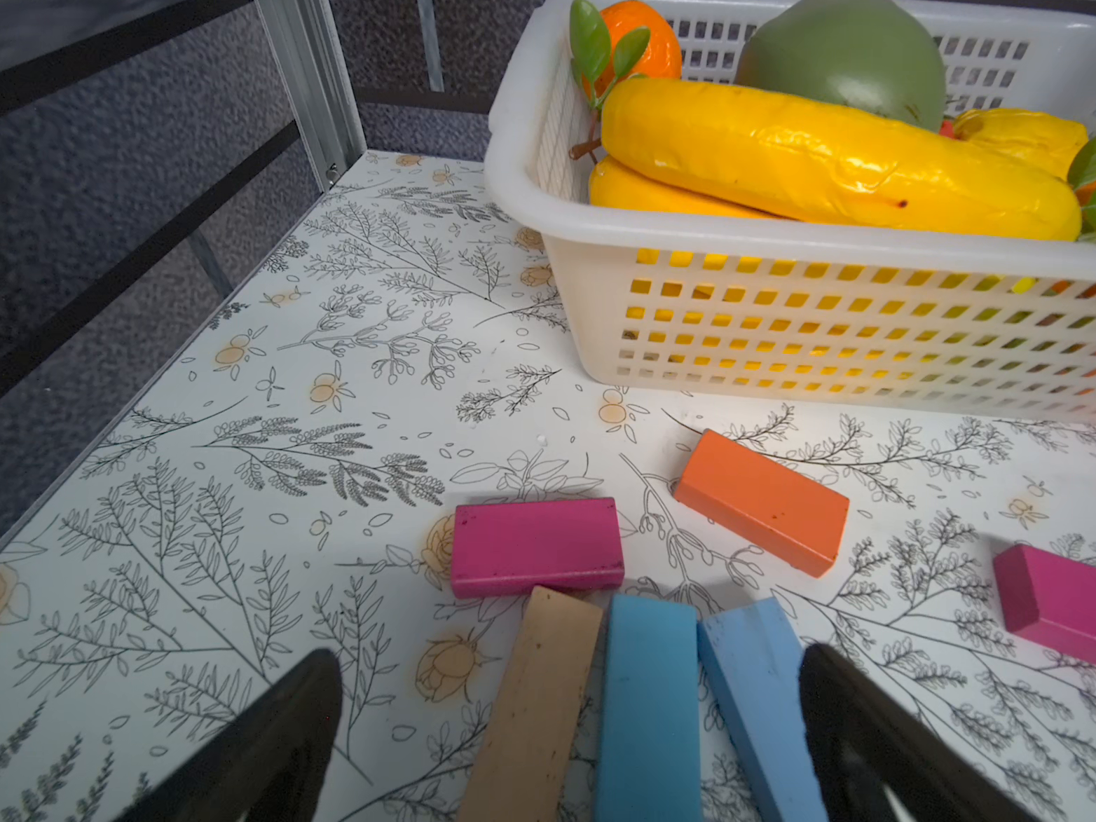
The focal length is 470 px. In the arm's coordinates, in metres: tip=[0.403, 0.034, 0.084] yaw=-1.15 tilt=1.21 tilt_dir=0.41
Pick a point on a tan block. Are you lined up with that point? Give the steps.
Tan block: pixel (540, 703)
Spot straight below the gripper: (560, 724)
Error right in the picture ≈ -0.006 m
Error up in the picture ≈ 0.005 m
Picture right, in the arm's axes = (cos(yaw), sin(yaw)) = (cos(-1.15), sin(-1.15)) = (0.408, -0.913)
Picture up, in the arm's axes = (-sin(yaw), cos(yaw)) = (0.913, 0.408)
Move = error right * picture right + error up * picture up = -0.006 * (0.408, -0.913) + 0.005 * (0.913, 0.408) = (0.002, 0.008) m
Target = tip + move = (0.403, 0.034) + (0.002, 0.008) = (0.405, 0.042) m
Distance to move = sqrt(0.002^2 + 0.008^2) = 0.008 m
Lined up (within 0.02 m)? 0.008 < 0.02, so yes
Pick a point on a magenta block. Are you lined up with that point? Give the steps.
Magenta block: pixel (533, 546)
Spot straight below the gripper: (560, 724)
Error right in the picture ≈ -0.009 m
Error up in the picture ≈ 0.050 m
Picture right, in the arm's axes = (cos(yaw), sin(yaw)) = (cos(-1.15), sin(-1.15)) = (0.408, -0.913)
Picture up, in the arm's axes = (-sin(yaw), cos(yaw)) = (0.913, 0.408)
Move = error right * picture right + error up * picture up = -0.009 * (0.408, -0.913) + 0.050 * (0.913, 0.408) = (0.042, 0.029) m
Target = tip + move = (0.403, 0.034) + (0.042, 0.029) = (0.445, 0.063) m
Distance to move = sqrt(0.042^2 + 0.029^2) = 0.051 m
Lined up (within 0.02 m)? 0.051 >= 0.02, so no
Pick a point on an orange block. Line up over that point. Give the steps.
Orange block: pixel (763, 502)
Spot straight below the gripper: (560, 724)
Error right in the picture ≈ 0.077 m
Error up in the picture ≈ 0.066 m
Picture right, in the arm's axes = (cos(yaw), sin(yaw)) = (cos(-1.15), sin(-1.15)) = (0.408, -0.913)
Picture up, in the arm's axes = (-sin(yaw), cos(yaw)) = (0.913, 0.408)
Move = error right * picture right + error up * picture up = 0.077 * (0.408, -0.913) + 0.066 * (0.913, 0.408) = (0.092, -0.043) m
Target = tip + move = (0.403, 0.034) + (0.092, -0.043) = (0.495, -0.009) m
Distance to move = sqrt(0.092^2 + (-0.043)^2) = 0.102 m
Lined up before moving (within 0.02 m)? 0.102 >= 0.02, so no
